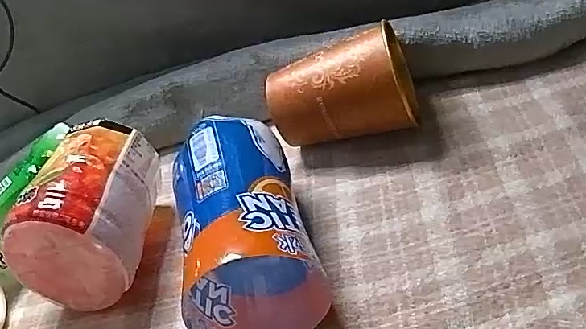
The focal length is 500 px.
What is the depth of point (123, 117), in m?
0.377
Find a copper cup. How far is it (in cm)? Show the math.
Location: (355, 86)
Opposite edges: (326, 48), (353, 136)
Size in pixels = √((353 − 326)² + (136 − 48)²) = 92 px
True size ≈ 5.5 cm
Depth = focal length × true size / size in pixels = 500 × 5.5 / 92 = 29.9 cm
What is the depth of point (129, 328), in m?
0.271
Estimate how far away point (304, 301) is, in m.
0.212
